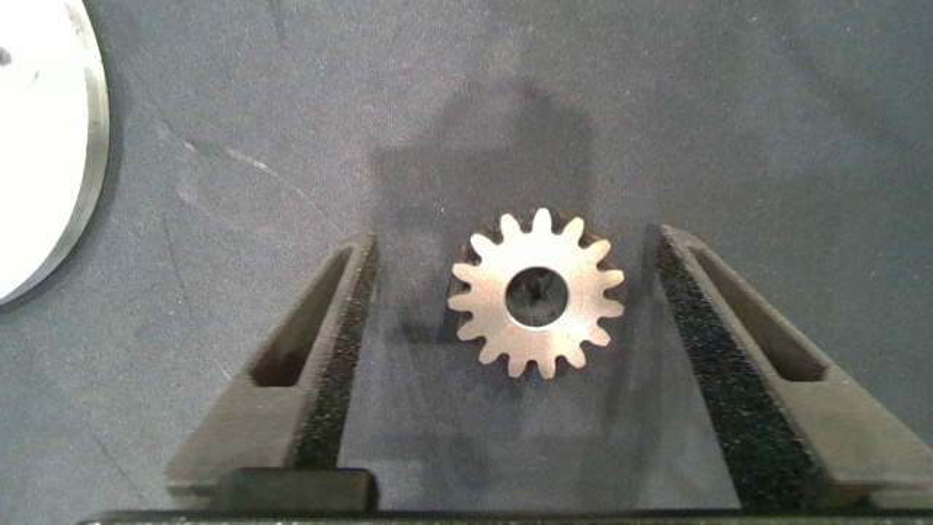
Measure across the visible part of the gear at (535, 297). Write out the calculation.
True span ≈ 3.6 cm
Opposite edges: (535, 213), (535, 362)
Apparent span = 362 - 213 = 149 px
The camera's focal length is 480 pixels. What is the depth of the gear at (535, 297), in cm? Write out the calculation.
Distance from the camera = focal length × true span / apparent span = 480 × 3.6 / 149 = 11.6 cm
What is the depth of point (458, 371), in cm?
14.5
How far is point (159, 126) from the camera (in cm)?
13.2
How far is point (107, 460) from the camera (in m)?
0.15
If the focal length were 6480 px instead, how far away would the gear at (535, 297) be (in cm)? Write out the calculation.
Distance from the camera = focal length × true span / apparent span = 6480 × 3.6 / 149 = 156.6 cm
